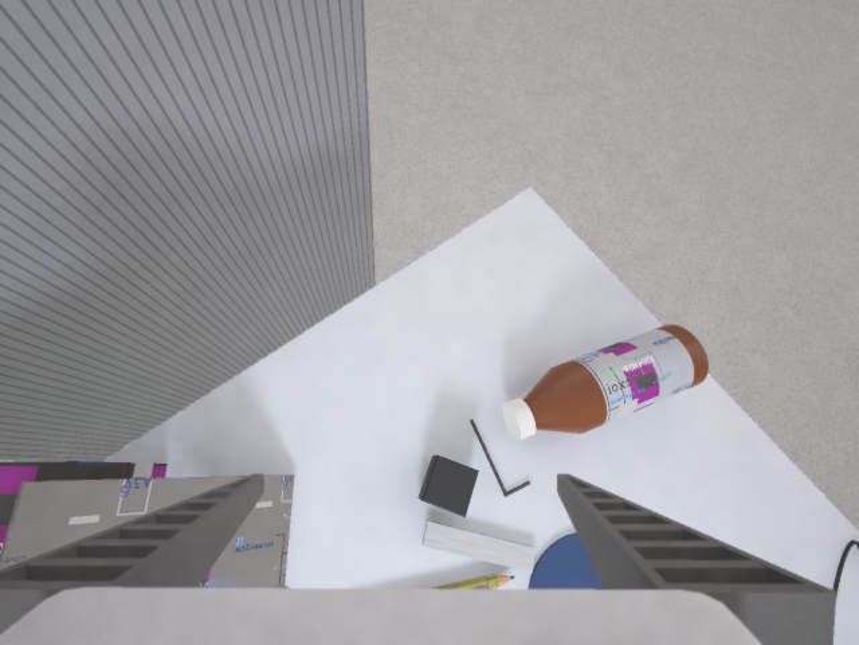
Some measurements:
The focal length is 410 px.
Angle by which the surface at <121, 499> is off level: 47 degrees
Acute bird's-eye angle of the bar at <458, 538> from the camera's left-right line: 13 degrees
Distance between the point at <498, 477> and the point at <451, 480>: 5.4 cm
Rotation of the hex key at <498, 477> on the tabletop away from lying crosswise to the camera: 66 degrees
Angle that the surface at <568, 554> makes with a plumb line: 90 degrees
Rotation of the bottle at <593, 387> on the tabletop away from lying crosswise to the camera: 21 degrees
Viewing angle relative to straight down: 21 degrees
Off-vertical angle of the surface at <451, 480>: 90 degrees
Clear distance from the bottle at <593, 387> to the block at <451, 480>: 4.0 cm
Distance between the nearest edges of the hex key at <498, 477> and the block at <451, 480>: 1.7 cm
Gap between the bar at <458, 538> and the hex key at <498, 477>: 3.0 cm
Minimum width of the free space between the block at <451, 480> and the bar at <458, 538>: 1.0 cm
